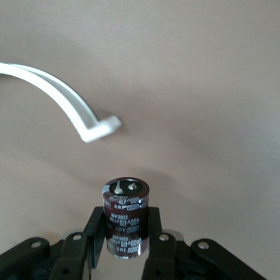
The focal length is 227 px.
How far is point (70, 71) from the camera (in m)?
0.185
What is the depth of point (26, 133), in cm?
20.3
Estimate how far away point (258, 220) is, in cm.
20.8
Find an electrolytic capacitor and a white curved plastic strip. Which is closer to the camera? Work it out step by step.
Electrolytic capacitor: at (125, 212), depth ≈ 13.5 cm
White curved plastic strip: at (62, 96), depth ≈ 16.7 cm
Comparison: 13.5 < 16.7
Closer: electrolytic capacitor
